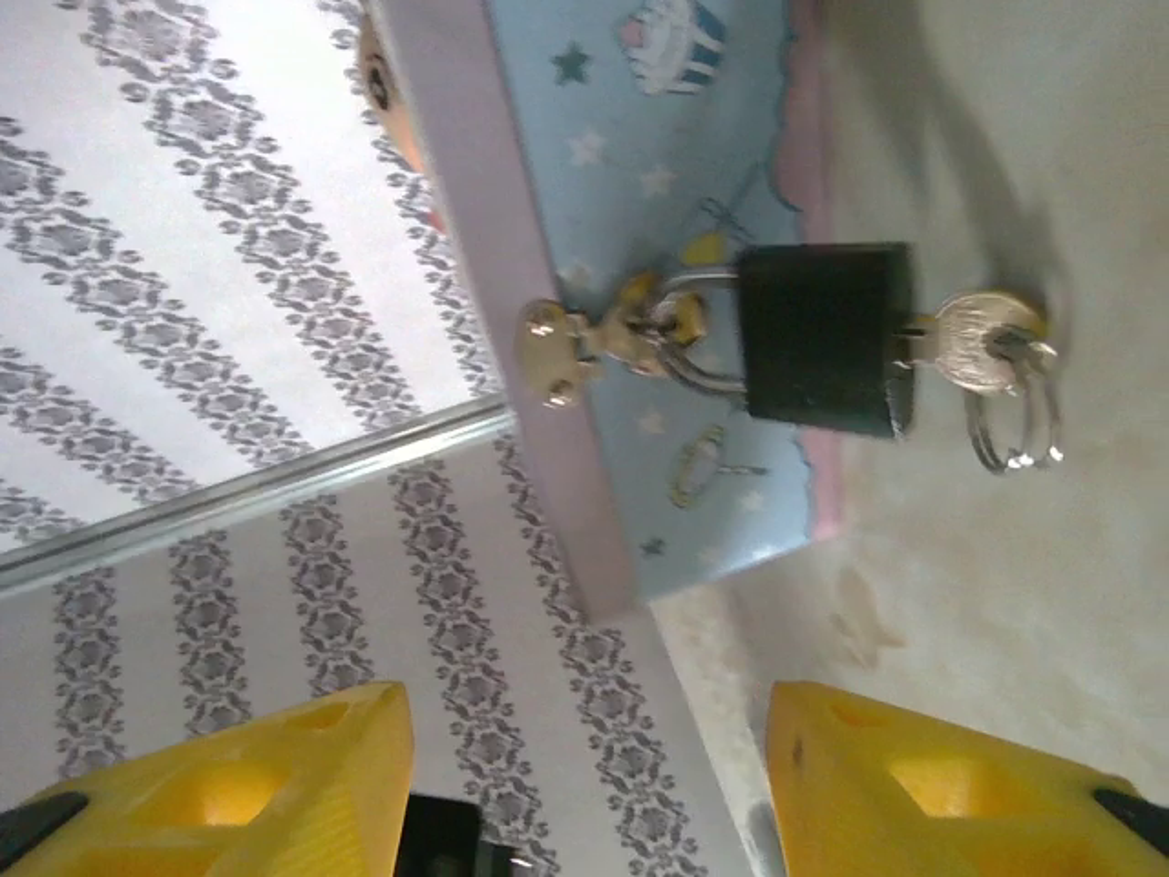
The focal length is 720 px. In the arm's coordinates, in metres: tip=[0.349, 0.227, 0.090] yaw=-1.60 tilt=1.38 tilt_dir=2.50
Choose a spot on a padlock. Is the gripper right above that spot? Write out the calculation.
Padlock: pixel (822, 338)
Spot straight below the gripper: (1127, 511)
Gap right in the image ≈ -0.040 m
Gap up in the image ≈ -0.012 m (measured in the arm's xy plane; from this camera angle, the point appears above the landing spot)
Image right, in the arm's axes = (cos(yaw), sin(yaw)) = (cos(-1.60), sin(-1.60)) = (-0.029, -1.000)
Image up, in the arm's axes = (-sin(yaw), cos(yaw)) = (1.000, -0.029)
Move = gap right × image right + gap up × image up = -0.040 × (-0.029, -1.000) + (-0.012) × (1.000, -0.029) = (-0.011, 0.040) m
New position = tip + move = (0.349, 0.227) + (-0.011, 0.040) = (0.338, 0.267) m
Distance to move = √((-0.011)² + 0.040²) = 0.041 m
Lined up (within 0.02 m)? 0.041 ≥ 0.02, so no
